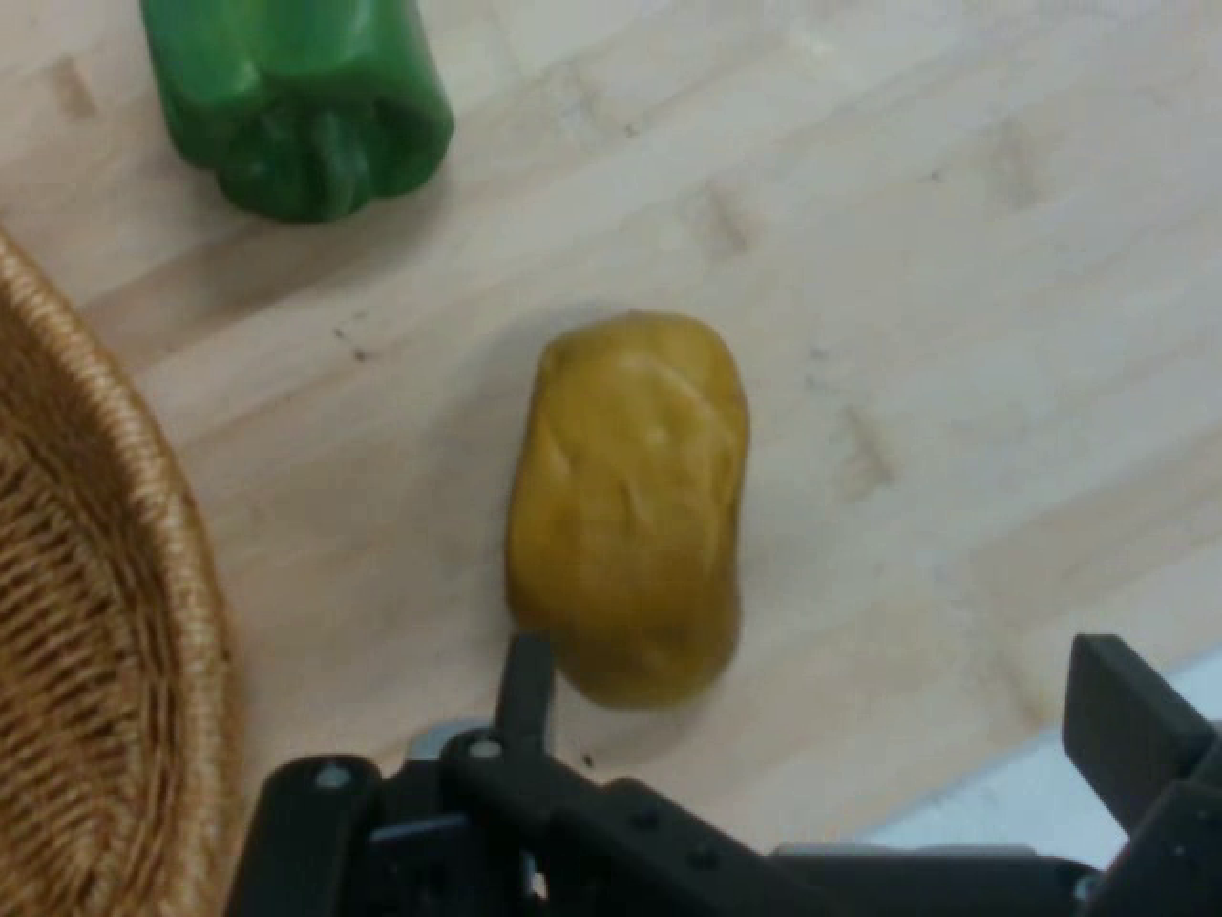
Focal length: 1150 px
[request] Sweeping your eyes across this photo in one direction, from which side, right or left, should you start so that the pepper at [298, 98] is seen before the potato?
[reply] left
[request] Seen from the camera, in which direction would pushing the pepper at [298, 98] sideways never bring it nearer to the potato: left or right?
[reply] left
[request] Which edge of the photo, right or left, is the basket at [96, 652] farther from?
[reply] right
